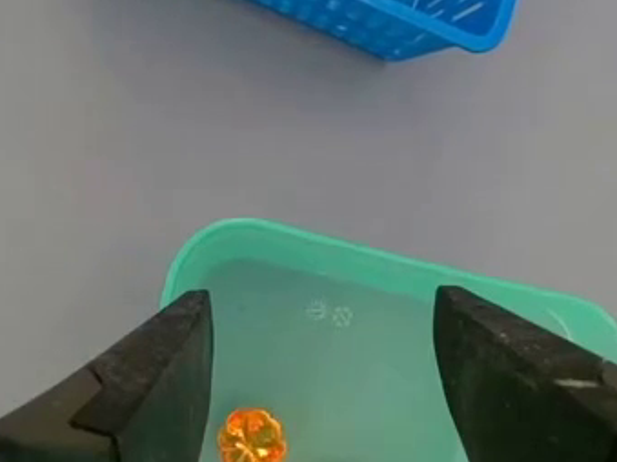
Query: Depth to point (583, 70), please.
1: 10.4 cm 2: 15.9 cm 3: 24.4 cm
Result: 3
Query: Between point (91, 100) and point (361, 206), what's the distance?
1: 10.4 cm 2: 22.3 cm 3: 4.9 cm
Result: 1
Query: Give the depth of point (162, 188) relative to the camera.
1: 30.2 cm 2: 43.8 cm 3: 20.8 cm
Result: 3
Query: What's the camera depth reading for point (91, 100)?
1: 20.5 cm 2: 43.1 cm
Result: 1
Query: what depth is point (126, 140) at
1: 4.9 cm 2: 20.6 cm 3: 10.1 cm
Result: 2
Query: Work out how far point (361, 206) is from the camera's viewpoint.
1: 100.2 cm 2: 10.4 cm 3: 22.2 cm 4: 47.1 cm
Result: 3
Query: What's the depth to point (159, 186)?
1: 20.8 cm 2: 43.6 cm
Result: 1
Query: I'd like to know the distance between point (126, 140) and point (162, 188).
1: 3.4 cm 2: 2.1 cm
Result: 2
